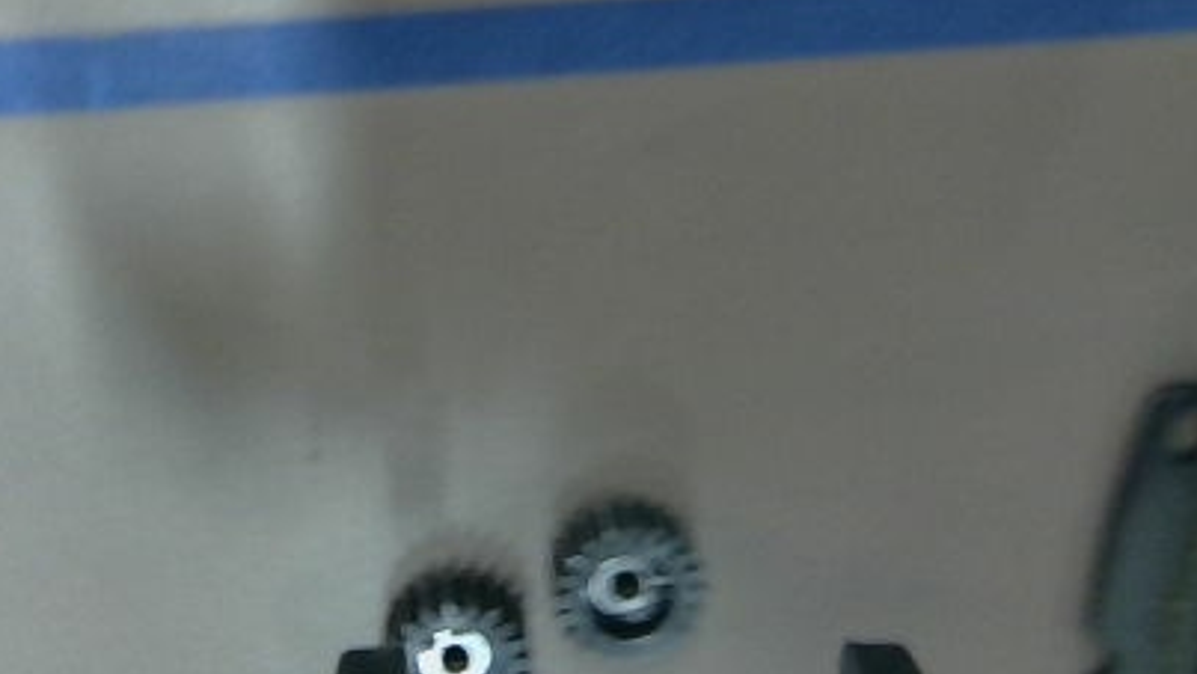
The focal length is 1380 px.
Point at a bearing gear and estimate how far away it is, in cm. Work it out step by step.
Pixel: (631, 580)
Endpoints: (553, 576), (702, 576)
Apparent size = 702 - 553 = 149 px
Real size ≈ 2.3 cm
Depth = focal length · real size / apparent size = 1380 · 2.3 / 149 = 21.3 cm
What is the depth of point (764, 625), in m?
0.219
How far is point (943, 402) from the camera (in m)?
0.212
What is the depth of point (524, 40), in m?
0.197
